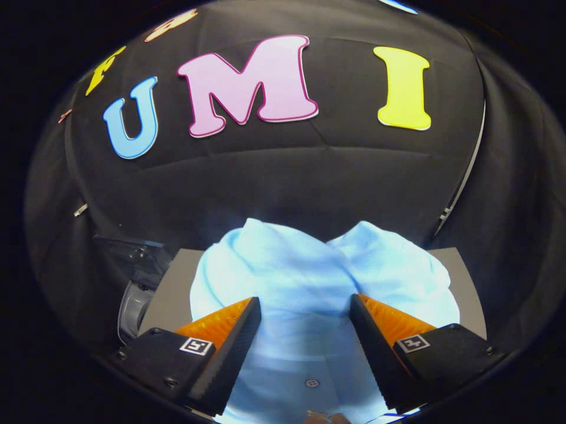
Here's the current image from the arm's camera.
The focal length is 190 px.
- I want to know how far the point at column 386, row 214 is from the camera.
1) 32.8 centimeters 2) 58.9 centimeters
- 2)
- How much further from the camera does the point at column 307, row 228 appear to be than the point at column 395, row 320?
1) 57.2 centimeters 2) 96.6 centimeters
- 1)
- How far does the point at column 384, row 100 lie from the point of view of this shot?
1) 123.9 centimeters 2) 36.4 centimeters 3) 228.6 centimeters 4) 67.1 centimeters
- 2)
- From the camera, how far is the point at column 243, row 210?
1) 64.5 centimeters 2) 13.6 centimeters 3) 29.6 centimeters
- 1)
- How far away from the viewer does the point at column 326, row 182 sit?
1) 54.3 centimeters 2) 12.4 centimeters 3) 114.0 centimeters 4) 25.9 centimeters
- 1)
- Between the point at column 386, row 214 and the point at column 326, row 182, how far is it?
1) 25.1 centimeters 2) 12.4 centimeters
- 1)
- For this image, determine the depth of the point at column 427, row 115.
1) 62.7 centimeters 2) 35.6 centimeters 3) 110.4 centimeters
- 2)
